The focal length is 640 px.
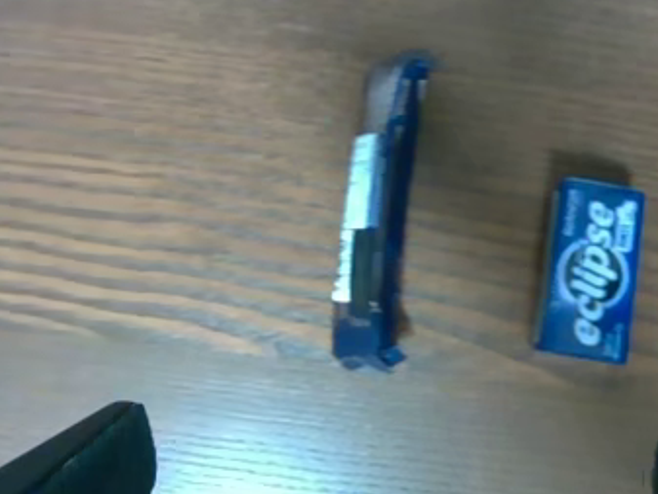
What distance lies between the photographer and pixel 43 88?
310 millimetres

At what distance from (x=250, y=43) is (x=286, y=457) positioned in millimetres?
192

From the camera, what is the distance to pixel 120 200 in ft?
0.992

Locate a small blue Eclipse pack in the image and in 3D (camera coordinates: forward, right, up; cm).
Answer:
[590, 274], at (26.3, 11.3, -1.2)

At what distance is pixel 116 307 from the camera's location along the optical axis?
297mm

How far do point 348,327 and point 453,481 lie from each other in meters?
0.084

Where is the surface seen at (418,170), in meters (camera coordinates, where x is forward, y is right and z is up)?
(0.295, 0.043, 0.036)

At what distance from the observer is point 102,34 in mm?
311

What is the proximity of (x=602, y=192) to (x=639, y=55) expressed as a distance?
84 mm

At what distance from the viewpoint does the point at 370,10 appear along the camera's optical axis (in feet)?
1.001

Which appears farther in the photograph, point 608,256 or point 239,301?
point 239,301

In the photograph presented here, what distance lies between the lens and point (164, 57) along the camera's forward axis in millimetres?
308

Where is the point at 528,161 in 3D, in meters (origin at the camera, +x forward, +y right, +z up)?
(0.293, 0.095, 0.041)

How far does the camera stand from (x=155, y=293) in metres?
0.297

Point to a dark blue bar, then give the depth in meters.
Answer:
(387, 207), 0.269 meters

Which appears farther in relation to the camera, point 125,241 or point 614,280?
point 125,241

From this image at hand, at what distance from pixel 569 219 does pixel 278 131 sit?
139mm

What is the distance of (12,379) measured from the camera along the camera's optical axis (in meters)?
0.297
